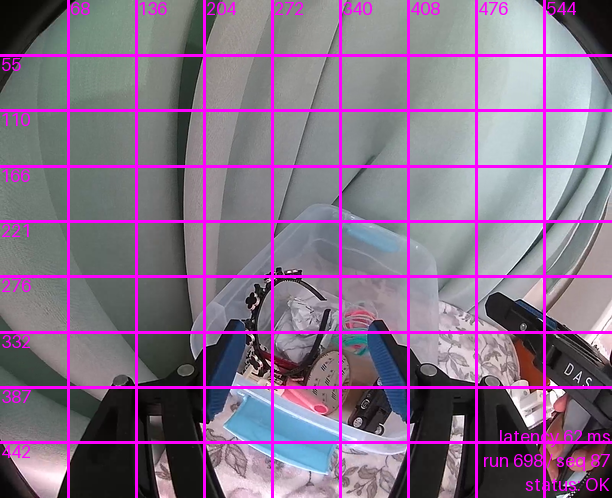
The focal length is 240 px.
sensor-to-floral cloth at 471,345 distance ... 40 centimeters
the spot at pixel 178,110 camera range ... 17 centimeters
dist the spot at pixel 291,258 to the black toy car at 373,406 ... 22 centimeters
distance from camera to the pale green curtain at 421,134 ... 27 centimeters
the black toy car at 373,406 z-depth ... 17 centimeters
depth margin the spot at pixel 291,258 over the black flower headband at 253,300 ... 11 centimeters
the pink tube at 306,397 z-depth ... 21 centimeters
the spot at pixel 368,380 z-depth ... 20 centimeters
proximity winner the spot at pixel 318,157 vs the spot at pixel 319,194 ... the spot at pixel 318,157
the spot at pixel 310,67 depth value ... 21 centimeters
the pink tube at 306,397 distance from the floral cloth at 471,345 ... 42 centimeters
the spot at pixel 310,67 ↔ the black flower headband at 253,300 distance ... 28 centimeters
